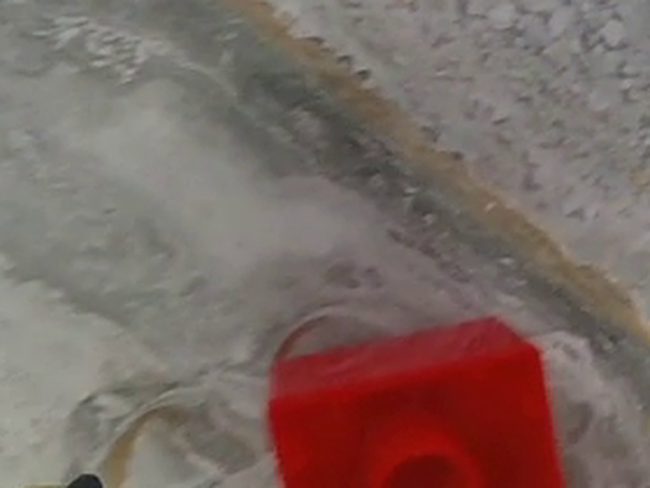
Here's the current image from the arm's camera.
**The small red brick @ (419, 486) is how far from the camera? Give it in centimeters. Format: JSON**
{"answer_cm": 11.1}

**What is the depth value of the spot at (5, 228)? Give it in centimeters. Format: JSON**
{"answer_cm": 12.2}

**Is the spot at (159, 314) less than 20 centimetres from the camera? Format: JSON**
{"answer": true}

